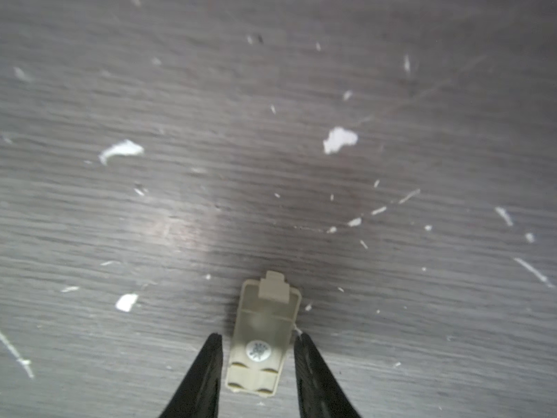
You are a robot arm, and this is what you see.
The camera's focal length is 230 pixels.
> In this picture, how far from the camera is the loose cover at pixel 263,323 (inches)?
3.7in
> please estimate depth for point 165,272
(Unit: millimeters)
92mm
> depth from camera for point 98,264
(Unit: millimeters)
90mm
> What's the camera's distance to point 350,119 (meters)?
0.079m
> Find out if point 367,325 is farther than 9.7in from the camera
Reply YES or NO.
NO
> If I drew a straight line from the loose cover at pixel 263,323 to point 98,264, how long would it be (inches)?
2.8in
